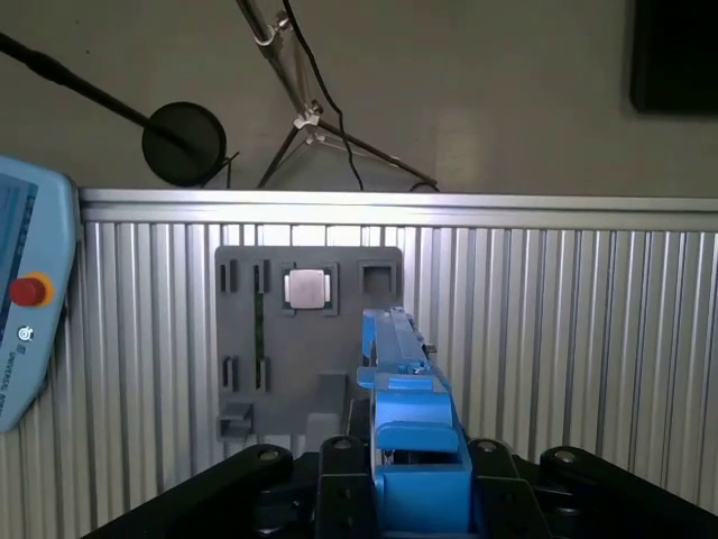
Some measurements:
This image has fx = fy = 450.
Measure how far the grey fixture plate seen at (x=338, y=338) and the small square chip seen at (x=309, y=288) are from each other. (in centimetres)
6.6cm

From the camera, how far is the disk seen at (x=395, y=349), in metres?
0.160m

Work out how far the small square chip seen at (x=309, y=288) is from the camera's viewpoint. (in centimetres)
47.5cm

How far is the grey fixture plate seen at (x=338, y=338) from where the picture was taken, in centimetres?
49.1cm

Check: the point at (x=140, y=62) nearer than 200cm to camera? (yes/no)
Yes

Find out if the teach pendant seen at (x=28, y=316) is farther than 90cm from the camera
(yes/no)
No

